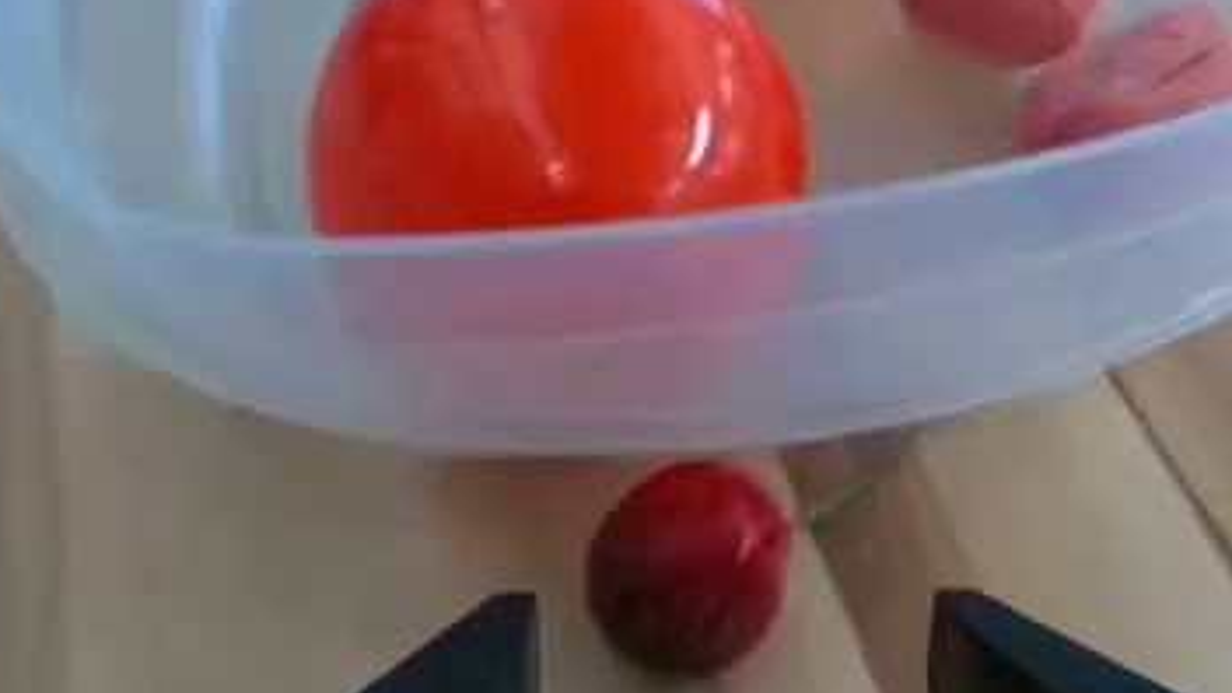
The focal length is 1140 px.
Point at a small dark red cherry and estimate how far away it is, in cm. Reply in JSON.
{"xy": [691, 568], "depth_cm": 12.5}
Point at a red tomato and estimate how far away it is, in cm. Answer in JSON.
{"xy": [547, 71], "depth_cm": 11.1}
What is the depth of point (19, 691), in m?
0.134
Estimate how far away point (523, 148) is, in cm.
10.9
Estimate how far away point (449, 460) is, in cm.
14.8
